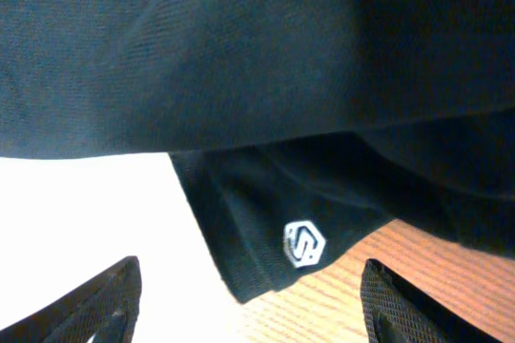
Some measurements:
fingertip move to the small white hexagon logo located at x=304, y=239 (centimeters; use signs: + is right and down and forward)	1.9, -0.1, 2.1
